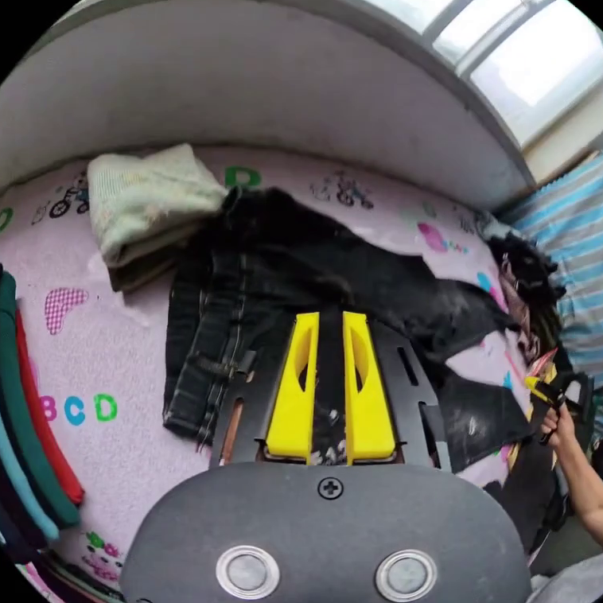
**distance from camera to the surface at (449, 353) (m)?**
about 0.570 m

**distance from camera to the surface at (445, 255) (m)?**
about 0.795 m

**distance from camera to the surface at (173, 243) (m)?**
about 0.370 m

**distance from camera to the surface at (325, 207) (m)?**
about 0.663 m

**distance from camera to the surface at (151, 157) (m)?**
about 0.369 m

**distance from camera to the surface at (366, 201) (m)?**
about 0.753 m

